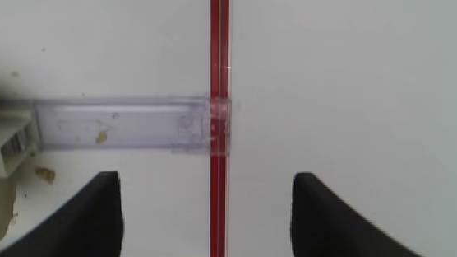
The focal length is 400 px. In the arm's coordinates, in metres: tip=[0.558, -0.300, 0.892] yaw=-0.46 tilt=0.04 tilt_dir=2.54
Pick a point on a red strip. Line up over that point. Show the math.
Red strip: at (220, 31)
Spot straight below the gripper: (215, 72)
Gap right in the image: about 0.003 m
Gap up in the image: about 0.025 m
Image right, in the arm's axes = (cos(yaw), sin(yaw)) = (cos(-0.46), sin(-0.46)) = (0.896, -0.444)
Image up, in the arm's axes = (-sin(yaw), cos(yaw)) = (0.444, 0.896)
Move = gap right * image right + gap up * image up = 0.003 * (0.896, -0.444) + 0.025 * (0.444, 0.896) = (0.014, 0.021) m
Target = tip + move = (0.558, -0.300) + (0.014, 0.021) = (0.572, -0.279) m
Distance to move = sqrt(0.014^2 + 0.021^2) = 0.025 m
Lined up before the move (within 0.02 m)? 0.025 >= 0.02, so no
